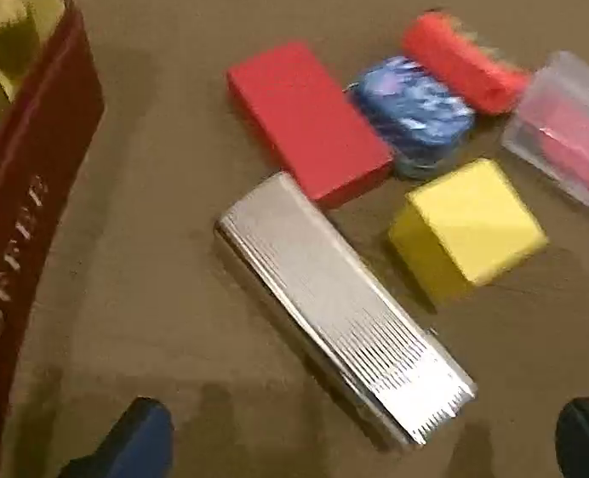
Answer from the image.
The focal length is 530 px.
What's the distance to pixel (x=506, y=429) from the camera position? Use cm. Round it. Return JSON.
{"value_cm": 14}
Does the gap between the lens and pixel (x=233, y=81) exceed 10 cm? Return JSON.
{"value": true}
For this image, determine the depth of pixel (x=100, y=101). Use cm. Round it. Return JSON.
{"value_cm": 17}
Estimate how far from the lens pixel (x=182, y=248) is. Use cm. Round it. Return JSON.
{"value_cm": 16}
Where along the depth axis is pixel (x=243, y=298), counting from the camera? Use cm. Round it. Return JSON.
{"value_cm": 15}
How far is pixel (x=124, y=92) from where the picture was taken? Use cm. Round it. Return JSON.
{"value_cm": 18}
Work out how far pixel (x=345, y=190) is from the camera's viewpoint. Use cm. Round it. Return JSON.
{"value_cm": 16}
